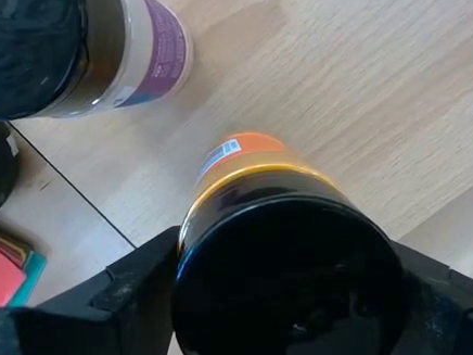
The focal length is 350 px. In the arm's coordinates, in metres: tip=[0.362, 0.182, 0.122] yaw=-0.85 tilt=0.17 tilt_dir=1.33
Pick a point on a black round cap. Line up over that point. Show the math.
Black round cap: pixel (284, 275)
Going straight down, the gripper lands at: (262, 241)
Error right in the image ≈ 0.005 m
Error up in the image ≈ 0.006 m (measured in the arm's xy plane; from this camera angle, the point appears below the landing spot)
Image right, in the arm's axes = (cos(yaw), sin(yaw)) = (cos(-0.85), sin(-0.85)) = (0.660, -0.751)
Image up, in the arm's axes = (-sin(yaw), cos(yaw)) = (0.751, 0.660)
Move = error right * image right + error up * image up = 0.005 * (0.660, -0.751) + 0.006 * (0.751, 0.660) = (0.008, 0.000) m
New position = tip + move = (0.362, 0.182) + (0.008, 0.000) = (0.370, 0.182) m
Length of the move = sqrt(0.008^2 + 0.000^2) = 0.008 m
Already lined up (within 0.02 m)? 0.008 < 0.02, so yes
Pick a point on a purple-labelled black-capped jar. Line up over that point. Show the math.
Purple-labelled black-capped jar: pixel (43, 41)
Going straight down, the gripper lands at: (262, 241)
Error right in the image ≈ -0.043 m
Error up in the image ≈ 0.054 m
Image right, in the arm's axes = (cos(yaw), sin(yaw)) = (cos(-0.85), sin(-0.85)) = (0.660, -0.751)
Image up, in the arm's axes = (-sin(yaw), cos(yaw)) = (0.751, 0.660)
Move = error right * image right + error up * image up = -0.043 * (0.660, -0.751) + 0.054 * (0.751, 0.660) = (0.012, 0.068) m
New position = tip + move = (0.362, 0.182) + (0.012, 0.068) = (0.374, 0.250) m
Length of the move = sqrt(0.012^2 + 0.068^2) = 0.069 m
Already lined up (within 0.02 m)? 0.069 >= 0.02, so no
